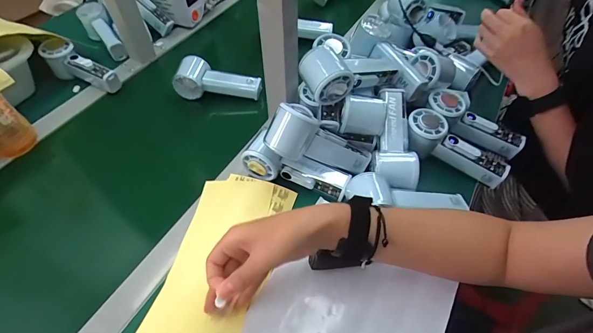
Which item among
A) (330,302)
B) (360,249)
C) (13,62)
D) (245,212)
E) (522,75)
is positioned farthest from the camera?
(13,62)

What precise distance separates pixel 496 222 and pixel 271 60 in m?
0.347

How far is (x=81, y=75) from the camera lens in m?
0.624

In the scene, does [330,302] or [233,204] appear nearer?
[330,302]

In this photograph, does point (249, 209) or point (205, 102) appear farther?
point (205, 102)

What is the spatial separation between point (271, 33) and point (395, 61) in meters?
0.199

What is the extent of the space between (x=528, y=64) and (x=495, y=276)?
32.3 centimetres

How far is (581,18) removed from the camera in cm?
55.3

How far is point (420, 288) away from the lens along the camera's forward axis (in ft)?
1.252

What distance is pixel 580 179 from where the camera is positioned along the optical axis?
0.507m

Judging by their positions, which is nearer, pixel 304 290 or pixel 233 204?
pixel 304 290

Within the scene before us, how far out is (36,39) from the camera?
597mm

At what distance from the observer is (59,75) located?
636mm

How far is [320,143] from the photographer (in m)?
0.459

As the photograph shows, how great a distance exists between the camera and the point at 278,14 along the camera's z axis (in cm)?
42.4

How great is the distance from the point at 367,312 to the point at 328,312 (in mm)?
45

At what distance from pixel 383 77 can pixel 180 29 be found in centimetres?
47.2

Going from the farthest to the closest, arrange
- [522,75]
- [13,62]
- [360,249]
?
[13,62]
[522,75]
[360,249]

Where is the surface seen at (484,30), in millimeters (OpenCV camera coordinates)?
(292, -210, 524)

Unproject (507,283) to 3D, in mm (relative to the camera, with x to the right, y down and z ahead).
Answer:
(219, 121, 351)

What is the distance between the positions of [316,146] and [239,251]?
18.5 centimetres

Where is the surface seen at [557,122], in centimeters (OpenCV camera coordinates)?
(41.1, -6.9, 53.2)

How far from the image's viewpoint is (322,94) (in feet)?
1.452
